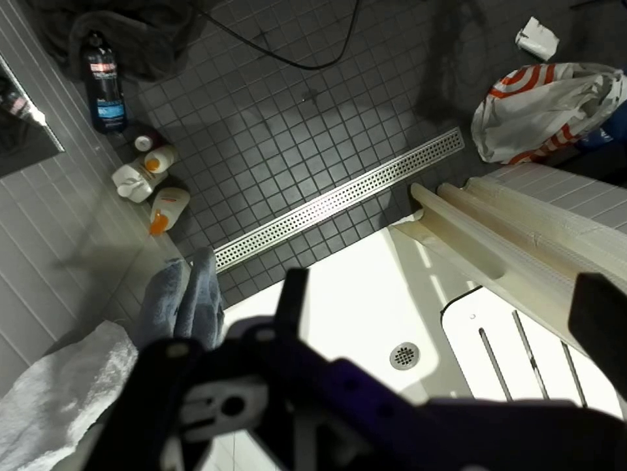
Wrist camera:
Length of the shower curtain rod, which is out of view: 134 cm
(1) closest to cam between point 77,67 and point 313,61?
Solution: point 77,67
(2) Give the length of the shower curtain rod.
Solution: 134 cm
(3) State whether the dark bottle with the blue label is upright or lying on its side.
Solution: Upright
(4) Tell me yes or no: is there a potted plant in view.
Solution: No
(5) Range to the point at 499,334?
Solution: approx. 3.8 feet
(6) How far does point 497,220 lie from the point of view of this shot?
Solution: approx. 3.6 feet
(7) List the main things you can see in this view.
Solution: Bottles, plastic bag, floor drain, white tray with round drain, towels, cable
